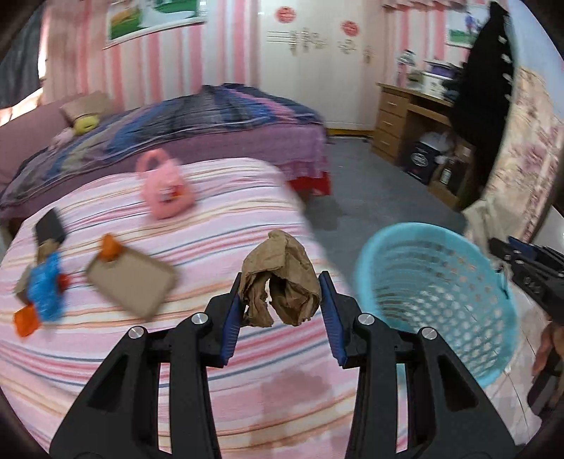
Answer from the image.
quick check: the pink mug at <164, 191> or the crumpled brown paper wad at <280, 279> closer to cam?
the crumpled brown paper wad
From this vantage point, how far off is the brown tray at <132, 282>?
about 20.0 centimetres
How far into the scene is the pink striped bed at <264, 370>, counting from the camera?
about 14.3 centimetres
